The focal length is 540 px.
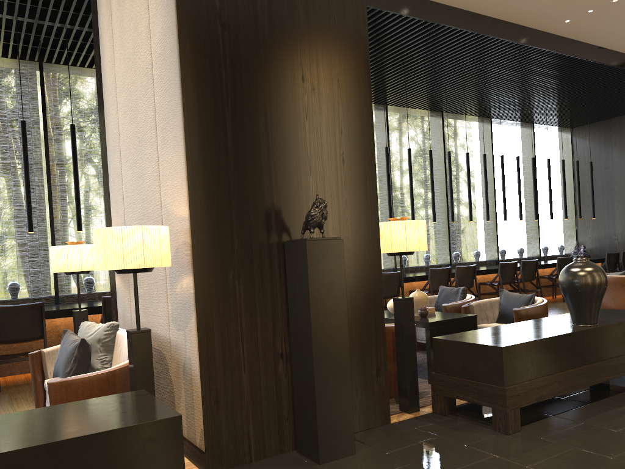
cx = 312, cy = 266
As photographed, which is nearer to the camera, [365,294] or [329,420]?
[329,420]

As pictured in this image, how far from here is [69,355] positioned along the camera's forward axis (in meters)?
3.55

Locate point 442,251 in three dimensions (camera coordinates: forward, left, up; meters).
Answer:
(11.41, -2.75, 0.31)

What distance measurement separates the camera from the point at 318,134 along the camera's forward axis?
10.7 feet

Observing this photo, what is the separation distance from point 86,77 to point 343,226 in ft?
19.5

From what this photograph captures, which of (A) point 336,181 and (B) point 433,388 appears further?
(B) point 433,388

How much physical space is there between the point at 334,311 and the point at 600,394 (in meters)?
2.26

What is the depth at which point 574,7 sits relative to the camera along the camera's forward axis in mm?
7129

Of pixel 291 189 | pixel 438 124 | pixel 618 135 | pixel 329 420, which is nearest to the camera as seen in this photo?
pixel 329 420

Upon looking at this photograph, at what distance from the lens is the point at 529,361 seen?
330 cm

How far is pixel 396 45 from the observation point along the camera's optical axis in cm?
740

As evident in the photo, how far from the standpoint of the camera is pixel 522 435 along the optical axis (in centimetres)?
314

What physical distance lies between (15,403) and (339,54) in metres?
3.93

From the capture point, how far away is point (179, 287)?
10.2ft

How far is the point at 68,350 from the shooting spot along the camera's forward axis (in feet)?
11.8

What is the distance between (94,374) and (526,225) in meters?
12.1

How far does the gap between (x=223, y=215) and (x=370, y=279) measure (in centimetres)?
106

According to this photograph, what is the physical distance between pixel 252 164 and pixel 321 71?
77 centimetres

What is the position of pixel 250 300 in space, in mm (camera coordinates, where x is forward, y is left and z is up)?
(2998, 344, -186)

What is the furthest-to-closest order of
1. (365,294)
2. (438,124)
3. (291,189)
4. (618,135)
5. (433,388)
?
(618,135) → (438,124) → (433,388) → (365,294) → (291,189)

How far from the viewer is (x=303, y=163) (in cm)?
319

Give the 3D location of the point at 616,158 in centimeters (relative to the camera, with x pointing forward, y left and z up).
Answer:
(1270, -715, 254)

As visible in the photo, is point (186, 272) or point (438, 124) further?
point (438, 124)
